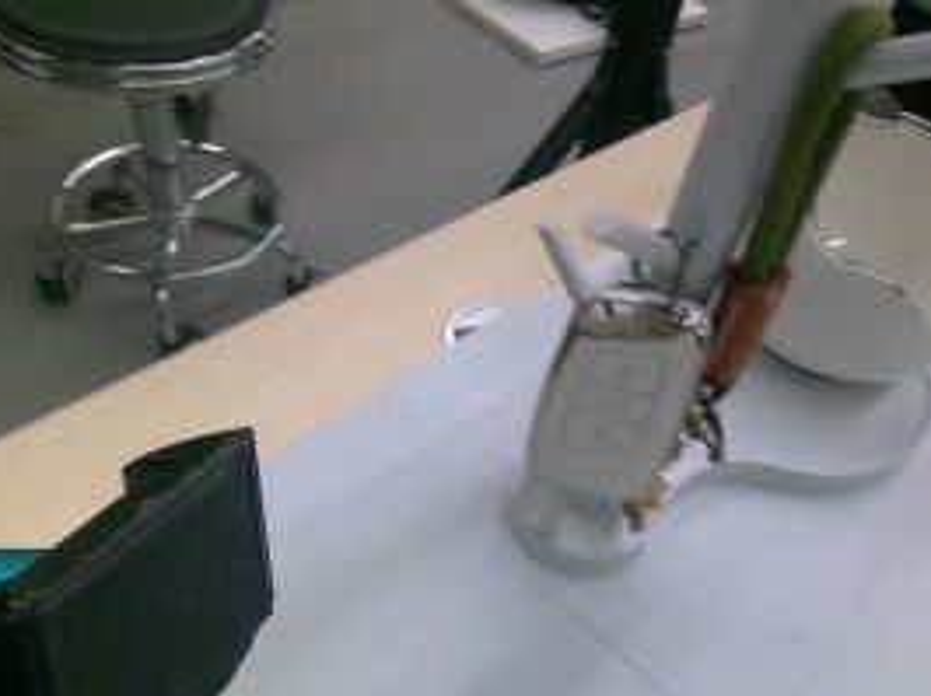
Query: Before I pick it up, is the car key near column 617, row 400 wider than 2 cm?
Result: yes
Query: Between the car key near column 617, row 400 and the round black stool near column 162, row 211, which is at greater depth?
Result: The round black stool is more distant.
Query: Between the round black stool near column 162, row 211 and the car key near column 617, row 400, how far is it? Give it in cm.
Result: I get 107 cm.
